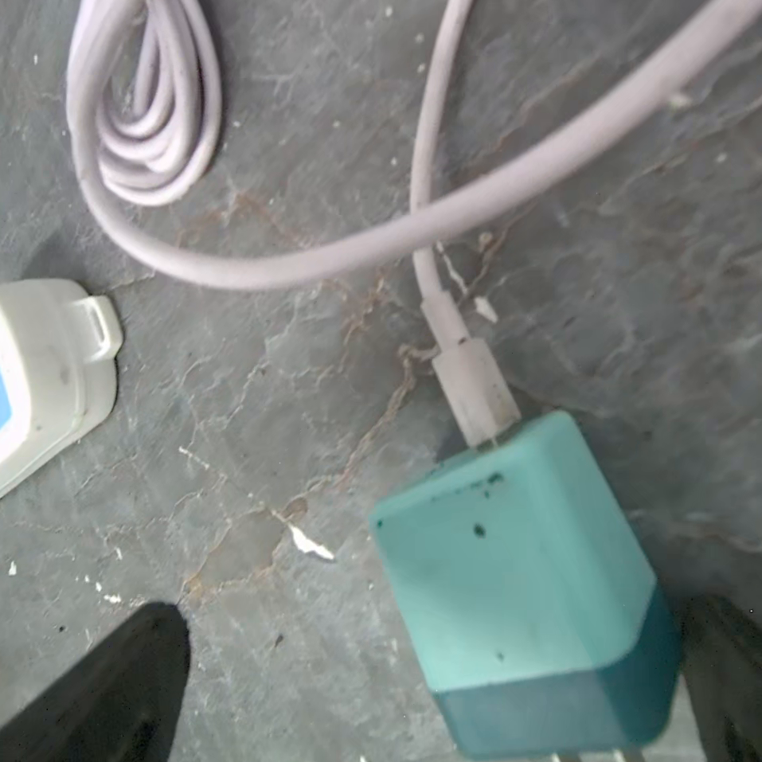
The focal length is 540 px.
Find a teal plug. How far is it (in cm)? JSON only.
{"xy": [543, 633], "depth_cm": 8.4}
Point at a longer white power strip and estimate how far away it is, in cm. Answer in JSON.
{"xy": [13, 391], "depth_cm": 16.8}
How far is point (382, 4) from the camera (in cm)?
11.3
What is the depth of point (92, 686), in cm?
7.3
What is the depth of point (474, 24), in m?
0.10
